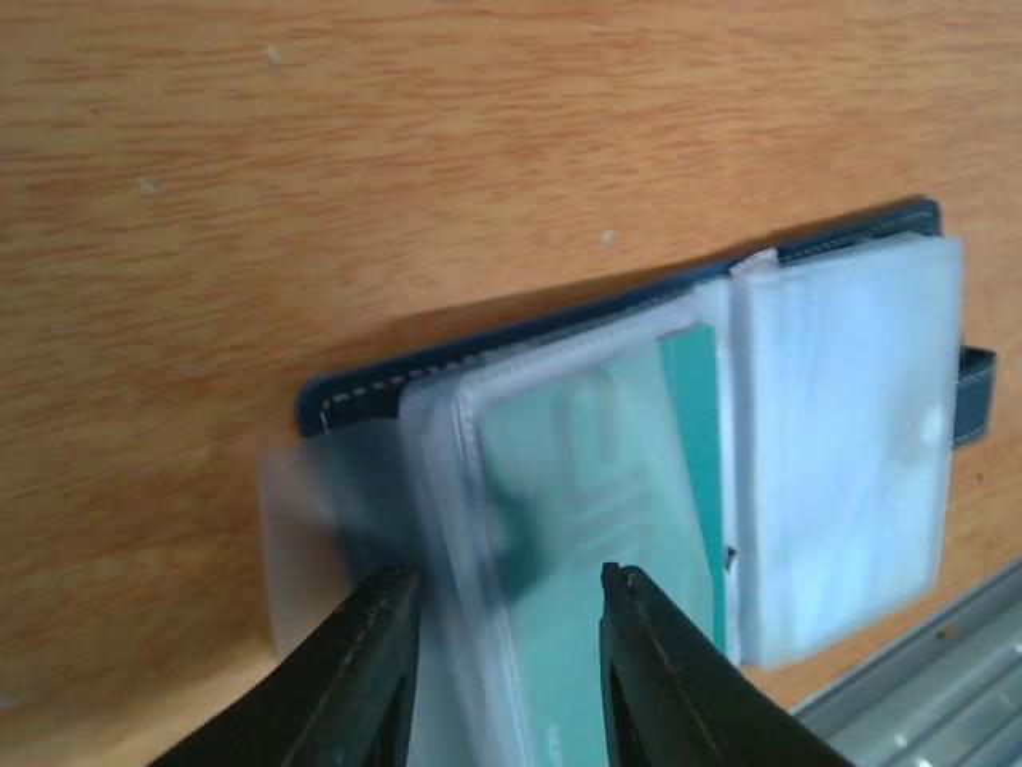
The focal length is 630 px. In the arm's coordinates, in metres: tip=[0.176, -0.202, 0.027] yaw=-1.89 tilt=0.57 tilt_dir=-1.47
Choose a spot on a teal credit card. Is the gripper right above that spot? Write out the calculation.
Teal credit card: at (594, 483)
Where the gripper would land: (497, 587)
Gap right in the picture ~ 0.020 m
Gap up in the picture ~ 0.013 m
Picture right, in the arm's axes = (cos(yaw), sin(yaw)) = (cos(-1.89), sin(-1.89)) = (-0.314, -0.949)
Picture up, in the arm's axes = (-sin(yaw), cos(yaw)) = (0.949, -0.314)
Move = gap right * picture right + gap up * picture up = 0.020 * (-0.314, -0.949) + 0.013 * (0.949, -0.314) = (0.006, -0.023) m
Target = tip + move = (0.176, -0.202) + (0.006, -0.023) = (0.182, -0.225) m
Length of the move = sqrt(0.006**2 + (-0.023)**2) = 0.024 m
Lined up (within 0.02 m)? 0.024 >= 0.02, so no
